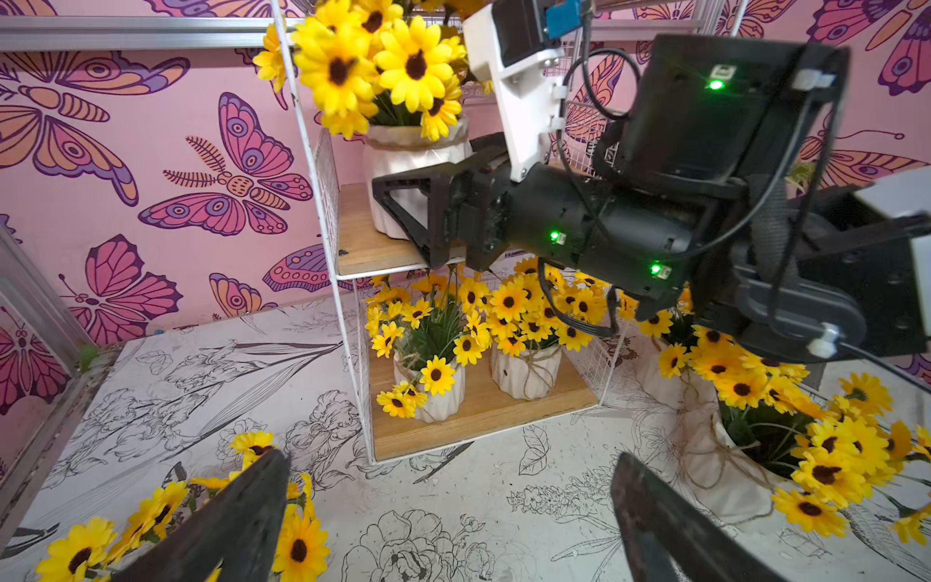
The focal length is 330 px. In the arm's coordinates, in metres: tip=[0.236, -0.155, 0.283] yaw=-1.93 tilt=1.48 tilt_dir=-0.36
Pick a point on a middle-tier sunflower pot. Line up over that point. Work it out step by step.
Middle-tier sunflower pot: pixel (418, 159)
Going straight down, the gripper lands: below the image
Gap right in the image ≈ -0.023 m
Gap up in the image ≈ 0.202 m
Image right, in the arm's axes = (cos(yaw), sin(yaw)) = (cos(-1.93), sin(-1.93)) = (-0.352, -0.936)
Image up, in the arm's axes = (-sin(yaw), cos(yaw)) = (0.936, -0.352)
Move = gap right × image right + gap up × image up = -0.023 × (-0.352, -0.936) + 0.202 × (0.936, -0.352) = (0.197, -0.050) m
Target = tip + move = (0.236, -0.155) + (0.197, -0.050) = (0.433, -0.205) m
Distance to move = √(0.197² + (-0.050)²) = 0.203 m
Lined up before the move (within 0.02 m)? 0.203 ≥ 0.02, so no
